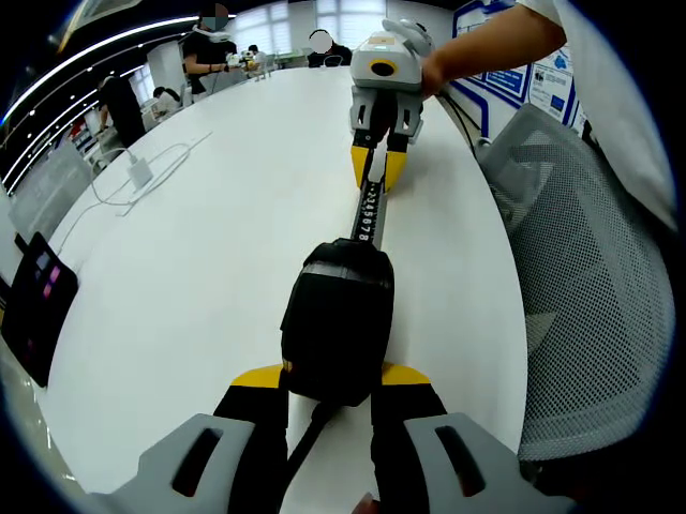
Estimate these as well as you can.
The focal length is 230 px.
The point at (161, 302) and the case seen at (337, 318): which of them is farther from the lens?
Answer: The point at (161, 302) is the more distant one.
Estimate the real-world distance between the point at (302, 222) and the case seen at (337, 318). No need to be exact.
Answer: It comes to 17 centimetres.
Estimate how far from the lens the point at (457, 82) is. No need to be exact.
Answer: Estimated at 240 centimetres.
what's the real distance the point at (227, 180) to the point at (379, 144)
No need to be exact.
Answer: I'd say 25 centimetres.
